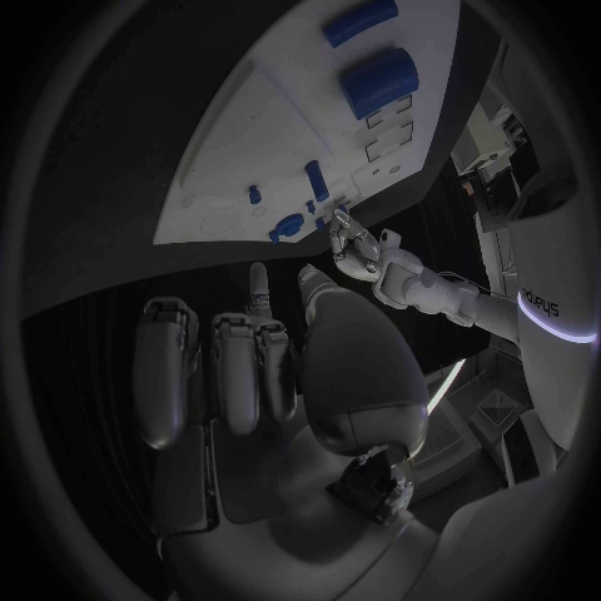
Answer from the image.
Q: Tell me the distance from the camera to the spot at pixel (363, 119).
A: 14.1cm
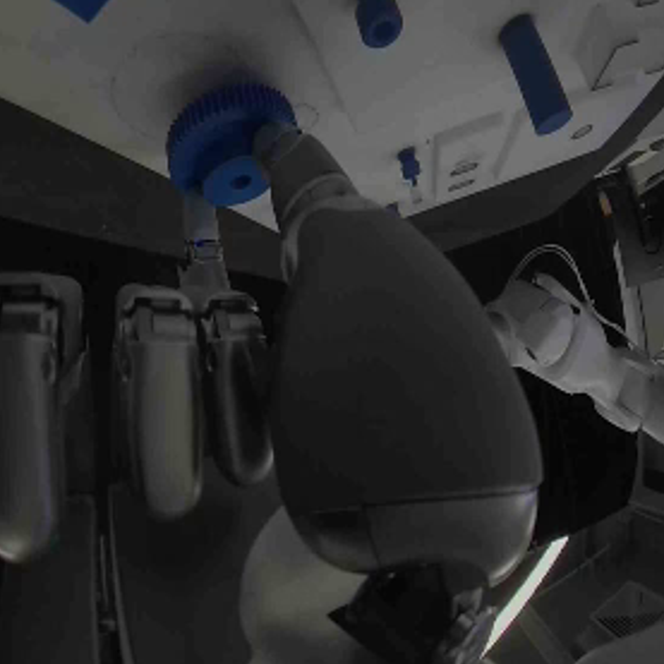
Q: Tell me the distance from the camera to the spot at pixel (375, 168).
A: 23.2cm
